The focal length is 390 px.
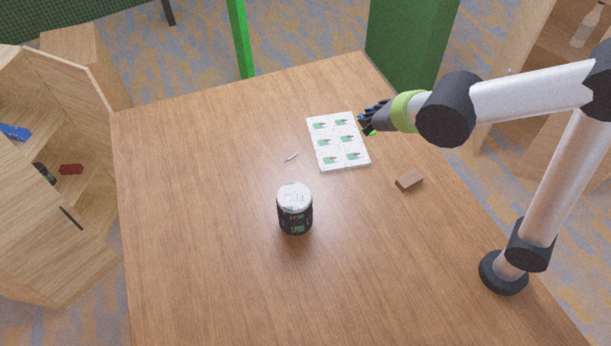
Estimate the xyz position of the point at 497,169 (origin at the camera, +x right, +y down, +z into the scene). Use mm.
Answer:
(1091, -18, 2197)

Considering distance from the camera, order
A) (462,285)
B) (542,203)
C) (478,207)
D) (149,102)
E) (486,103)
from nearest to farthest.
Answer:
(486,103)
(542,203)
(462,285)
(478,207)
(149,102)

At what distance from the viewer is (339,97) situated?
130.3 centimetres

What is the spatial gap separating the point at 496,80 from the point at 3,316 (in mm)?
2175

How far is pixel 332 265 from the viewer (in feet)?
3.087

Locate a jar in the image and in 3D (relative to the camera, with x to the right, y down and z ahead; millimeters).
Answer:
(295,208), at (-24, 83, 897)

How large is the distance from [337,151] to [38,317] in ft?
5.242

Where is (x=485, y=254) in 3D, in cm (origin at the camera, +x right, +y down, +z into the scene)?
(42.8, 19.4, 91.7)

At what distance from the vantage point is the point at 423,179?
1.077 m

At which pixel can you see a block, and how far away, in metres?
[409,180], 1.062 metres

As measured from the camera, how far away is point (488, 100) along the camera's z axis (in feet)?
1.712

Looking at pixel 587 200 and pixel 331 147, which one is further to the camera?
pixel 587 200

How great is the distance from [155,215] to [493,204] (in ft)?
5.696

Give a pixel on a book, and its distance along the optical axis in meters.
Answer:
(337, 142), 1.165 meters

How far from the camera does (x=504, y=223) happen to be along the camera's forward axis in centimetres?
198.9

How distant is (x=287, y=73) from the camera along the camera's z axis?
1.386 m

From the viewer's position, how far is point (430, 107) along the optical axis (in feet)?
1.750

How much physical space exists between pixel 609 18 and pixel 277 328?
2.100 metres

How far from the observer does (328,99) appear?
1298 millimetres

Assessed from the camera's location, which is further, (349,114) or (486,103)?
(349,114)
